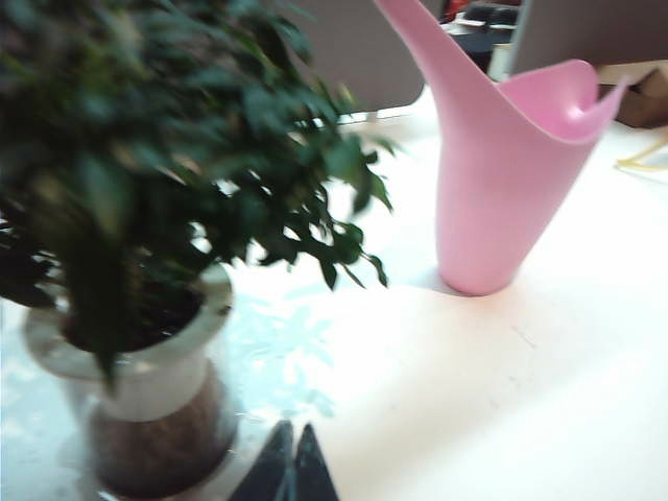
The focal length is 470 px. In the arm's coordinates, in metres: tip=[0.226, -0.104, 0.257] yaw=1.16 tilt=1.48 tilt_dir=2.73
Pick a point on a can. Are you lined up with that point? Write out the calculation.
Can: at (502, 179)
Where the gripper would land if it went straight down: below the picture
Offset right in the picture ~ 0.139 m
Offset up in the picture ~ 0.298 m
Picture right, in the arm's axes = (cos(yaw), sin(yaw)) = (cos(1.16), sin(1.16)) = (0.399, 0.917)
Picture up, in the arm's axes = (-sin(yaw), cos(yaw)) = (-0.917, 0.399)
Move = offset right * picture right + offset up * picture up = 0.139 * (0.399, 0.917) + 0.298 * (-0.917, 0.399) = (-0.218, 0.246) m
Goal = tip + move = (0.226, -0.104) + (-0.218, 0.246) = (0.008, 0.142) m
Length of the move = sqrt((-0.218)**2 + 0.246**2) = 0.329 m
Lined up (within 0.02 m)? 0.329 >= 0.02, so no
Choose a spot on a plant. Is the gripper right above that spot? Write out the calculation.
Plant: at (146, 396)
Where the gripper would land if it went straight down: below the picture
Offset right in the picture ~ -0.095 m
Offset up in the picture ~ 0.113 m
Picture right, in the arm's axes = (cos(yaw), sin(yaw)) = (cos(1.16), sin(1.16)) = (0.399, 0.917)
Picture up, in the arm's axes = (-sin(yaw), cos(yaw)) = (-0.917, 0.399)
Move = offset right * picture right + offset up * picture up = -0.095 * (0.399, 0.917) + 0.113 * (-0.917, 0.399) = (-0.142, -0.042) m
Goal = tip + move = (0.226, -0.104) + (-0.142, -0.042) = (0.084, -0.146) m
Length of the move = sqrt((-0.142)**2 + (-0.042)**2) = 0.148 m
Lined up (within 0.02 m)? 0.148 >= 0.02, so no
